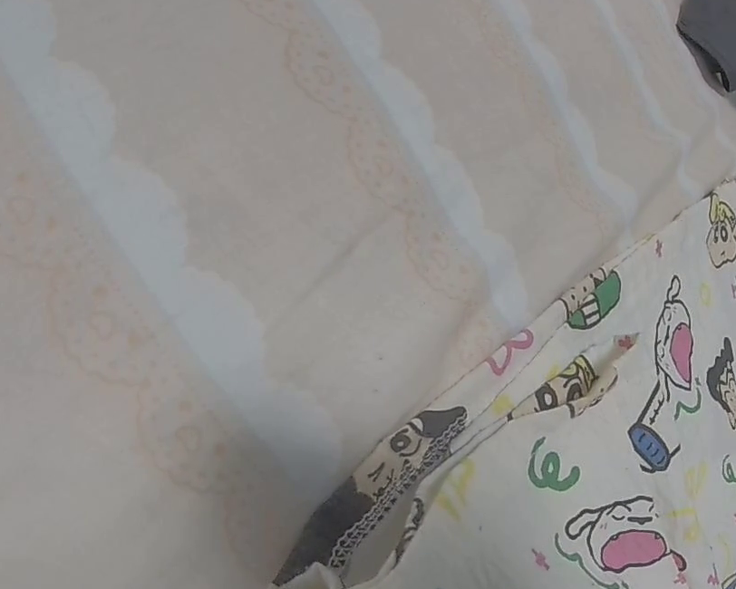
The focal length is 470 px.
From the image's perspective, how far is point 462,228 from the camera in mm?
138

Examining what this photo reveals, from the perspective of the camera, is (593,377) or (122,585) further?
(593,377)

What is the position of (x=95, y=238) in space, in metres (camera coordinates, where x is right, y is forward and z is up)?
(-0.055, 0.095, 0.014)

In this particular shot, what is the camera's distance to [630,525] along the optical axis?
132mm

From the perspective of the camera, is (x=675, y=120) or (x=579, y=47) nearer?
(x=579, y=47)

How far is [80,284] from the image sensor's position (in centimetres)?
9.1

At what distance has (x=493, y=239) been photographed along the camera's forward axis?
0.143 m

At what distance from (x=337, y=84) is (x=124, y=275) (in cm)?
7.3

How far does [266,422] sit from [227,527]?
0.024 meters

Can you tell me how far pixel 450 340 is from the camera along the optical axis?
0.418ft

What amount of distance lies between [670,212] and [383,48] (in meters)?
0.150

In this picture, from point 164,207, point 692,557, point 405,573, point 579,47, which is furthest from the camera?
point 579,47

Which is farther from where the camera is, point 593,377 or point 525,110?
point 525,110

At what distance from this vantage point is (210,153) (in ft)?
0.358

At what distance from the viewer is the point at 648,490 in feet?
0.449

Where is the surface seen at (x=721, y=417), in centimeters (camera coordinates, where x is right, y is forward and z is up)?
(17.7, 19.0, -5.1)

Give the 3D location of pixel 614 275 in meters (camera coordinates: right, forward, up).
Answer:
(0.091, 0.166, 0.011)

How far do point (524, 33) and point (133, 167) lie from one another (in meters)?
0.148

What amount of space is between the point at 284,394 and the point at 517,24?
0.532ft

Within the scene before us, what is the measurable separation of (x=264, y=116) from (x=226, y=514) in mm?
92

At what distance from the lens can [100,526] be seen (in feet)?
0.270

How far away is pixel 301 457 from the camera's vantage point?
0.103 m

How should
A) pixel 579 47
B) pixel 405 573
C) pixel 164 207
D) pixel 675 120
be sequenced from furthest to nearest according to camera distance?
pixel 675 120 → pixel 579 47 → pixel 164 207 → pixel 405 573
